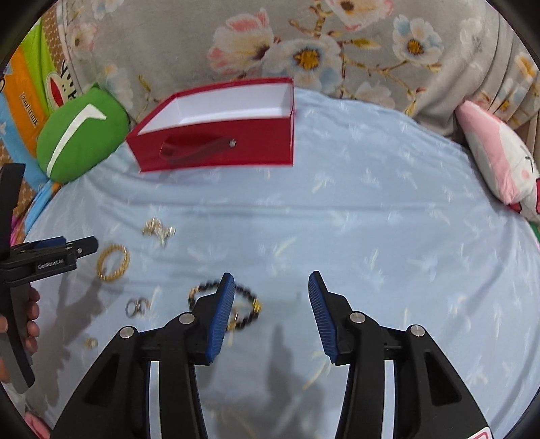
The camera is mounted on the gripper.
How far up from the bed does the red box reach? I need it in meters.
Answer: 0.102m
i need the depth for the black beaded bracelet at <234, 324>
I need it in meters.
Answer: 0.177m
